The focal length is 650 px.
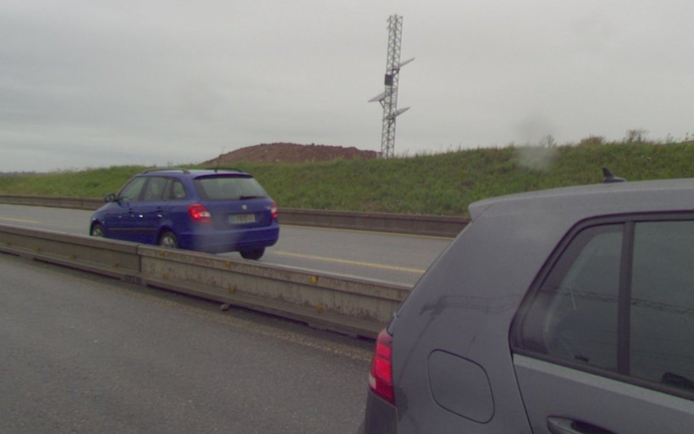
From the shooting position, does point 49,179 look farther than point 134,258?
Yes

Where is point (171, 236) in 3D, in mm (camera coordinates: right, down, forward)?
(-2580, 254, 9879)

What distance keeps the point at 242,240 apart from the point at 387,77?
3588cm

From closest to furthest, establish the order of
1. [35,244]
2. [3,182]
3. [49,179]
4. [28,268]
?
[28,268]
[35,244]
[49,179]
[3,182]

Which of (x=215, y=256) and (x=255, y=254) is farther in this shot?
(x=215, y=256)

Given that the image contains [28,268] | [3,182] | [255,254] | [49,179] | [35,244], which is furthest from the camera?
[3,182]

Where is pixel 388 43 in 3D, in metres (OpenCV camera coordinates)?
(2.76, -11.42, 42.87)

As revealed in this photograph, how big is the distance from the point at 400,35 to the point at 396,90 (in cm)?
372

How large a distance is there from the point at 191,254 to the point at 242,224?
1288mm

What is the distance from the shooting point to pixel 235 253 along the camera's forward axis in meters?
8.64

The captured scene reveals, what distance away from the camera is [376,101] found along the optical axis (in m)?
43.3

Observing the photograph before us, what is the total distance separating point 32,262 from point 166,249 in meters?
2.96

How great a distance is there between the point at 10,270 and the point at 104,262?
1876mm

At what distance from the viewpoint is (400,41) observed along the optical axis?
42.8m

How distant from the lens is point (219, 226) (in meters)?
8.99

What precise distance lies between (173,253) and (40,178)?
187 ft

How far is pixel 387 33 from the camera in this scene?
141 feet

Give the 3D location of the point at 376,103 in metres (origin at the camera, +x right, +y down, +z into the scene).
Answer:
(1.97, -7.50, 43.15)

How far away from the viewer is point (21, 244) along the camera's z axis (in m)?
12.1

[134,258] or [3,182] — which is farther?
[3,182]

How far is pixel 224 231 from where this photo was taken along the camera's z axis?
28.9 feet

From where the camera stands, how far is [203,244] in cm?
996

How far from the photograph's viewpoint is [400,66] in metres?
42.9
